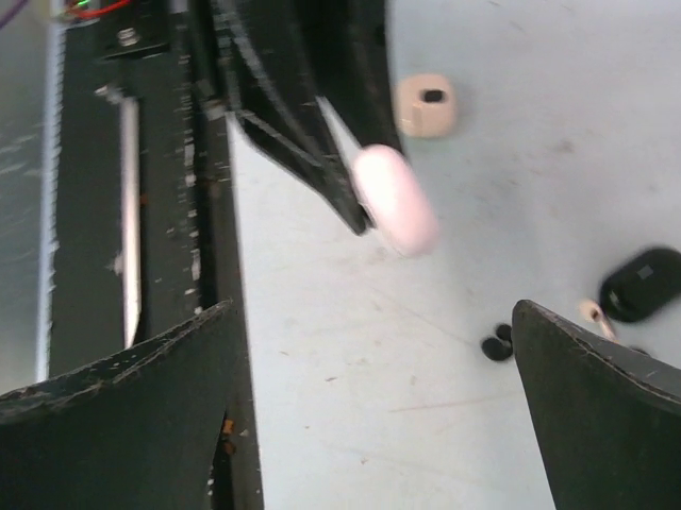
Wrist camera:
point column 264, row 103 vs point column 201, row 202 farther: point column 201, row 202
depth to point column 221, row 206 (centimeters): 38.2
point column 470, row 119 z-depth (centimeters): 36.7
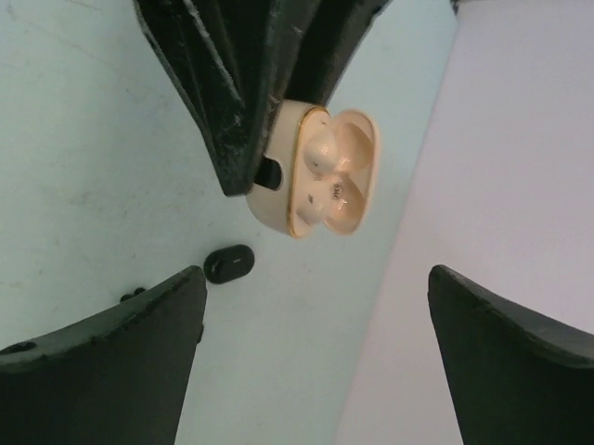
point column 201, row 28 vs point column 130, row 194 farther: point column 130, row 194
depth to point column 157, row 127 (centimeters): 37.0
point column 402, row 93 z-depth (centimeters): 70.5
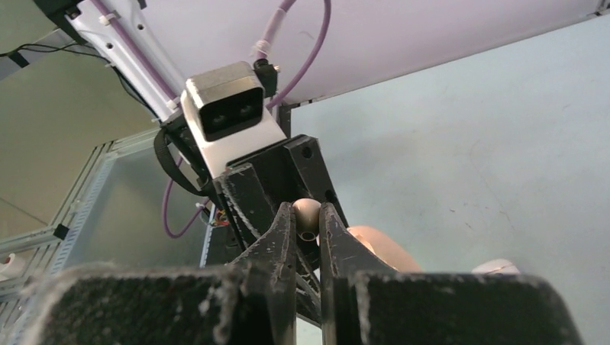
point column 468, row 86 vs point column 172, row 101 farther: point column 468, row 86
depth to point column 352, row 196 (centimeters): 54.3
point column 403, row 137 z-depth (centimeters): 58.7
